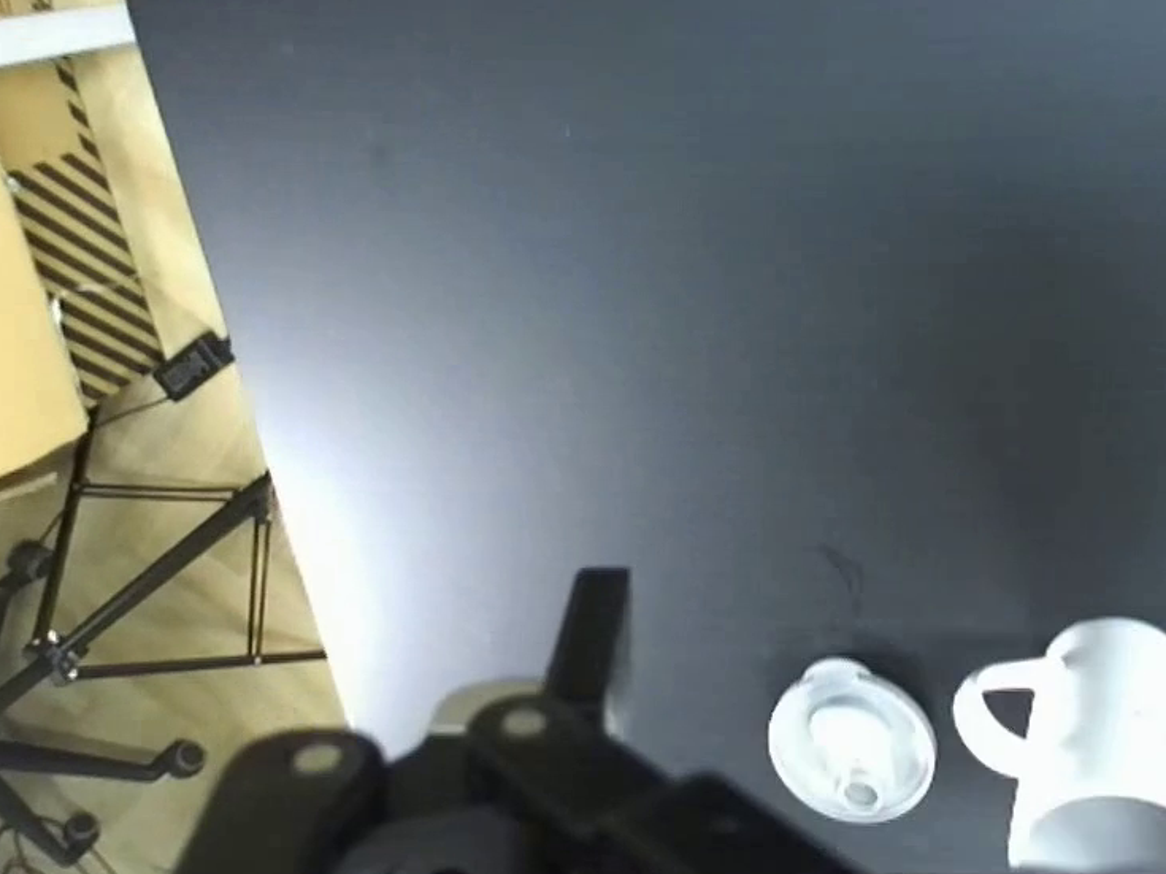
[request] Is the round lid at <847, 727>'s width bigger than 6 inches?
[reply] No.
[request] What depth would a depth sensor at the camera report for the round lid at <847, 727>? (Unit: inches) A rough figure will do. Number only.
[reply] 24
